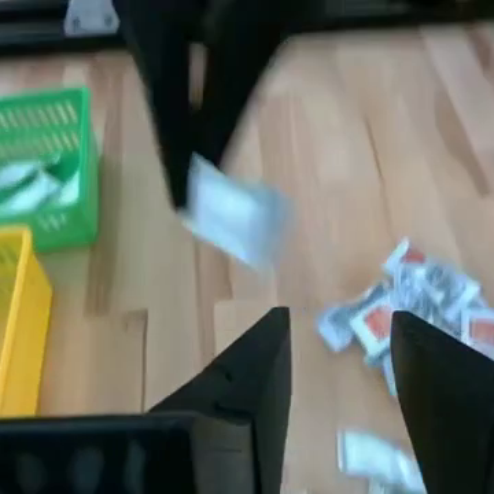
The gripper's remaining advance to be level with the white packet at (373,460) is 95 mm.
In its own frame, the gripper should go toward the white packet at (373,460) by 27 mm to the right and 138 mm down.
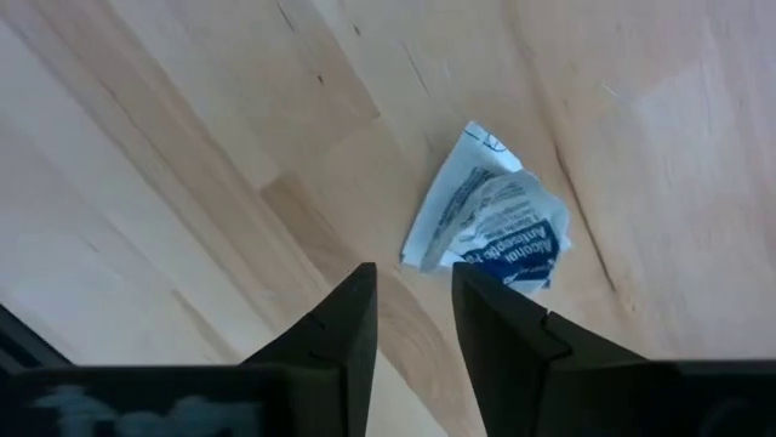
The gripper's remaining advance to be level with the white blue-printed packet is 12 mm.
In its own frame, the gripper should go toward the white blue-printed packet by 20 mm to the right and 14 mm up.
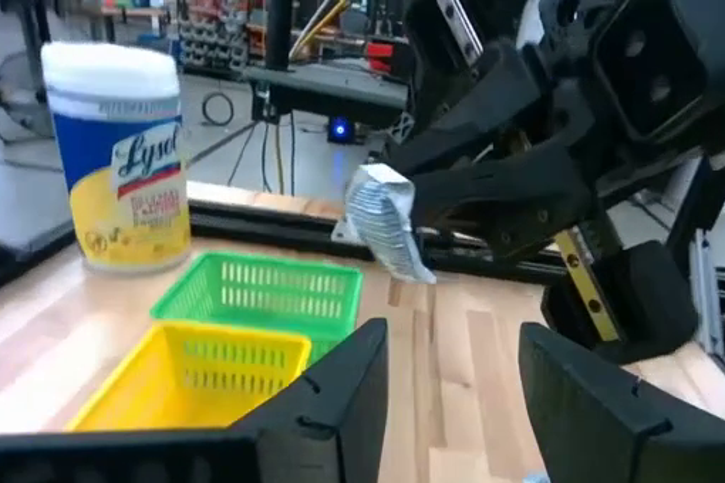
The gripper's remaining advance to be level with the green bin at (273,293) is 315 mm.
